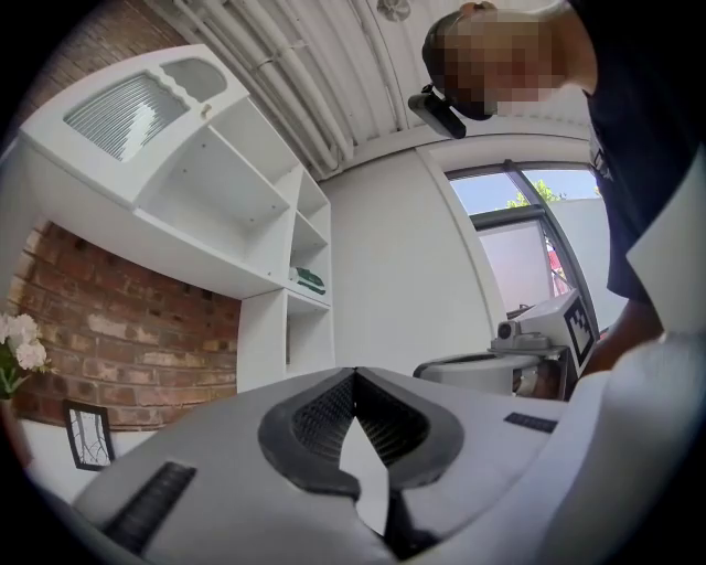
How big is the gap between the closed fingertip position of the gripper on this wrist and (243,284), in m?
0.477

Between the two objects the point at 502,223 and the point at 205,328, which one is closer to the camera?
the point at 205,328

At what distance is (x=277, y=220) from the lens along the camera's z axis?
0.597 metres

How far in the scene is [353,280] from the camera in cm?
112.2

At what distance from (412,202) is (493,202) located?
934 millimetres

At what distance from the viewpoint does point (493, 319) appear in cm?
71.8

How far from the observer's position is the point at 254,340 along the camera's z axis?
473 millimetres

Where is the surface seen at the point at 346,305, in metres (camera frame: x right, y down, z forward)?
(-0.053, 0.146, 1.081)

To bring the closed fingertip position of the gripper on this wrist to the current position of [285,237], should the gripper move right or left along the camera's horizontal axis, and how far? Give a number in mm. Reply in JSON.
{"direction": "left", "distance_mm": 249}

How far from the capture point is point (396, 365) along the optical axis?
2.771 ft

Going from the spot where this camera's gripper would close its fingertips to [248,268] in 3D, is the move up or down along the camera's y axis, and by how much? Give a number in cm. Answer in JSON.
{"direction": "up", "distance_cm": 8.9}

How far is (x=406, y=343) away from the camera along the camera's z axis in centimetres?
86.6

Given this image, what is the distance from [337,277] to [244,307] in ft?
2.319

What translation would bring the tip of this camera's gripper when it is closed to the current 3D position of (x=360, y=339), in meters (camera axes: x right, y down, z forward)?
(0.023, 0.287, 0.861)

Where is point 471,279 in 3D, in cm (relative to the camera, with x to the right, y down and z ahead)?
(66.4, -1.8, 83.8)

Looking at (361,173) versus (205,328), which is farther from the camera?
(361,173)

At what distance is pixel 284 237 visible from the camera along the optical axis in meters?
0.541

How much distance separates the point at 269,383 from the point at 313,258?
609mm

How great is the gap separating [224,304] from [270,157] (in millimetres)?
713

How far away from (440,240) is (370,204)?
2.143 ft

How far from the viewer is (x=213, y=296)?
0.523 meters

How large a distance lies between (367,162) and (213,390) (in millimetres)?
2103

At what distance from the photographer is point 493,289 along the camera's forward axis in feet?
2.501

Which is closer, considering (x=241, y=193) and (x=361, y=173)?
(x=241, y=193)

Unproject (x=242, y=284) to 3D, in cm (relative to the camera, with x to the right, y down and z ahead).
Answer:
(-33.5, 0.4, 44.0)

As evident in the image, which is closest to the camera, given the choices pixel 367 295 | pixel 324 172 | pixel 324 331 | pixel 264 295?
pixel 264 295

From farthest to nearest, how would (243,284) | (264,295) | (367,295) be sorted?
(367,295)
(264,295)
(243,284)
